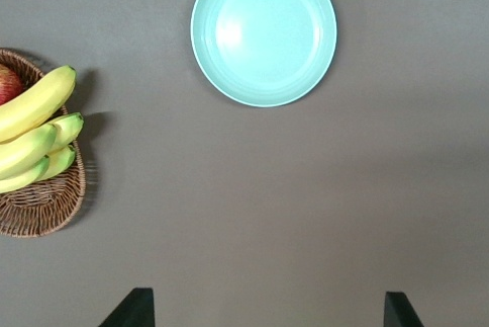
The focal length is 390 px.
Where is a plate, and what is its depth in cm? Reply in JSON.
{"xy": [263, 24], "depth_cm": 54.8}
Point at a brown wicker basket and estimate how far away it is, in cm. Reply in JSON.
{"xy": [35, 211], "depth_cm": 59.9}
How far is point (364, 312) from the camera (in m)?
0.69
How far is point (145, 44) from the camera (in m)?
0.55
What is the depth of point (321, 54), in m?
0.55
